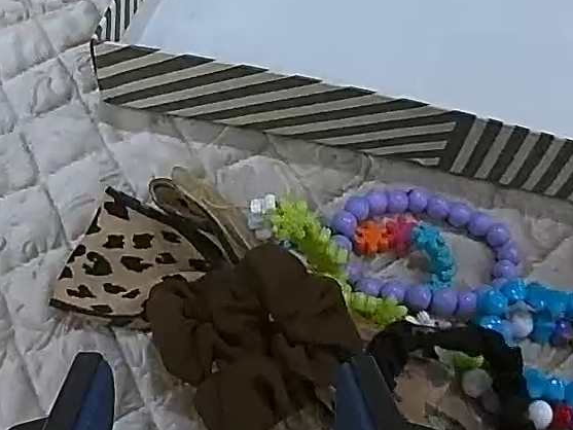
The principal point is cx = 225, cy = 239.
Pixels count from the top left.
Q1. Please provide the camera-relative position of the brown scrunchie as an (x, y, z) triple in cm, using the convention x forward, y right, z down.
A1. (16.9, 0.8, 2.8)

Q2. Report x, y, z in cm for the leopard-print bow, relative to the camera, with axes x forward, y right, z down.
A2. (21.8, -3.3, 1.3)

